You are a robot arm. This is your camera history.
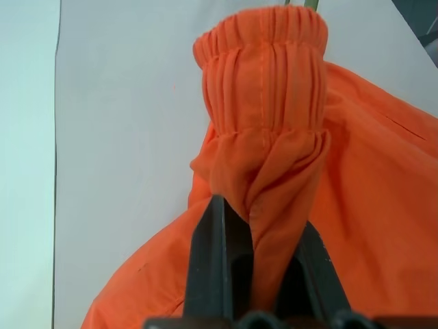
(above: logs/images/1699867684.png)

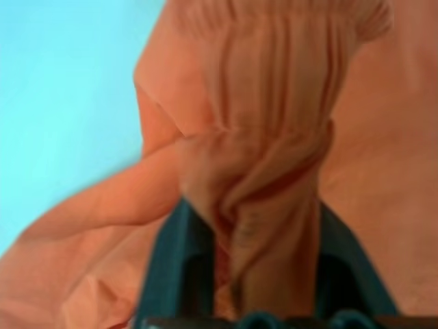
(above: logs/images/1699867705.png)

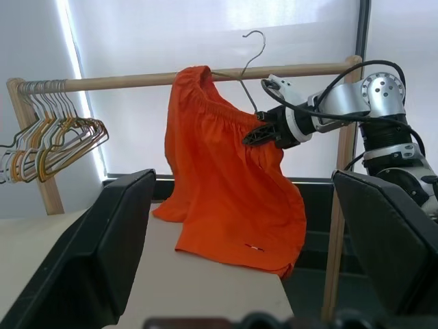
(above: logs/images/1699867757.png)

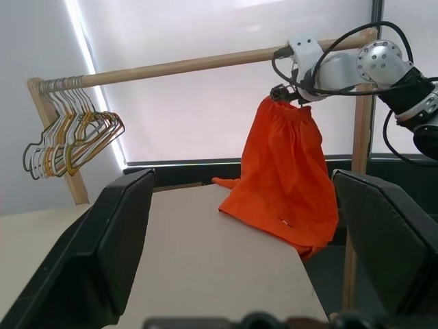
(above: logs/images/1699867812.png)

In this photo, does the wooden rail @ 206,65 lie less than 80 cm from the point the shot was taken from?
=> Yes
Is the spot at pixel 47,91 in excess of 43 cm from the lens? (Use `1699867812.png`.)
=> Yes
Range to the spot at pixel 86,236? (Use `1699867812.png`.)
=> 6.4 cm
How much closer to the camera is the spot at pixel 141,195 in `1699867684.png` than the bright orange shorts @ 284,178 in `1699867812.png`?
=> 33.4 cm
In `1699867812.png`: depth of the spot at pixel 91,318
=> 6.6 cm
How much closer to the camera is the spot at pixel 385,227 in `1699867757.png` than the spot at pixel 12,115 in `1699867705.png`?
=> 13.7 cm
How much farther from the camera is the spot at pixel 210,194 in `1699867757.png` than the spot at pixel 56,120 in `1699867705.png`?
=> 39.9 cm
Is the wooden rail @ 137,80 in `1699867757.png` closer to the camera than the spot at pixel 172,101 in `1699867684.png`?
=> No
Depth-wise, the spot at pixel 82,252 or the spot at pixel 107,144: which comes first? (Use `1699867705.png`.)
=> The spot at pixel 82,252
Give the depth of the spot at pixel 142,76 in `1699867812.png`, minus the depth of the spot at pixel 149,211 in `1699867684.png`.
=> 45.9 cm
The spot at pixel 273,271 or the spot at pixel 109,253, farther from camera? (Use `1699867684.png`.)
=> The spot at pixel 109,253
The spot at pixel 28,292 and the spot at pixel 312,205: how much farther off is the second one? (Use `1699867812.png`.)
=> 51.5 cm
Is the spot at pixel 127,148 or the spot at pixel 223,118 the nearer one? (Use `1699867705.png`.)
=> The spot at pixel 223,118
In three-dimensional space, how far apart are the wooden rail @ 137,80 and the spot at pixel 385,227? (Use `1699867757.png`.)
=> 70.4 cm
